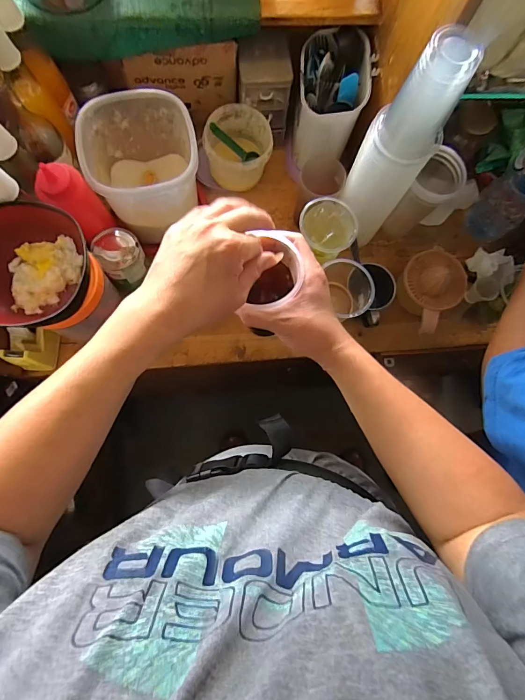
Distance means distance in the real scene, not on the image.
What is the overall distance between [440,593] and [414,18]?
644 mm

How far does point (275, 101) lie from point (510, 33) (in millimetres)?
358

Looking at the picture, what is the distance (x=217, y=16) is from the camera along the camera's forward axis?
558 millimetres

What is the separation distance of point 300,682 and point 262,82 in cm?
76.5

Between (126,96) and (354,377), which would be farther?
(126,96)

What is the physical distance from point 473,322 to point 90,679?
2.483 feet

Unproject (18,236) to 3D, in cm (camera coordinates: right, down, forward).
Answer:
(-32.0, -14.9, 49.5)

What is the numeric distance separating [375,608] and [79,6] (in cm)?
80.6

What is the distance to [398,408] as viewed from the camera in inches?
14.47

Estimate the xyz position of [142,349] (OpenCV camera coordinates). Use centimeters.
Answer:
(-9.9, 0.0, 31.0)

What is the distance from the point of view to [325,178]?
65.9cm

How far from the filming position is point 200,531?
279 millimetres

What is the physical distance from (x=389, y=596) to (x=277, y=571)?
72mm

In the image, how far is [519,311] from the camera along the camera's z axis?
0.52 meters

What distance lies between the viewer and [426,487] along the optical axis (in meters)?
0.36

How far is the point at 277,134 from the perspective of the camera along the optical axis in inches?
29.80

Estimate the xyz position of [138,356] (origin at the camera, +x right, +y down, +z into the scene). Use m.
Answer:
(-0.102, 0.005, 0.311)

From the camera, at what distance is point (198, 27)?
22.18 inches

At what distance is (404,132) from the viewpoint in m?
0.48

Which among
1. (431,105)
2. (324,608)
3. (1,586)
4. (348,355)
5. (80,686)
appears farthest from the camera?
(431,105)

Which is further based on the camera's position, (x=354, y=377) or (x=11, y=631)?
(x=354, y=377)

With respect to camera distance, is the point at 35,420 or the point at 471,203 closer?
the point at 35,420

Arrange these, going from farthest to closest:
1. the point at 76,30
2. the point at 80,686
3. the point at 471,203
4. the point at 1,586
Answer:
the point at 471,203, the point at 76,30, the point at 1,586, the point at 80,686
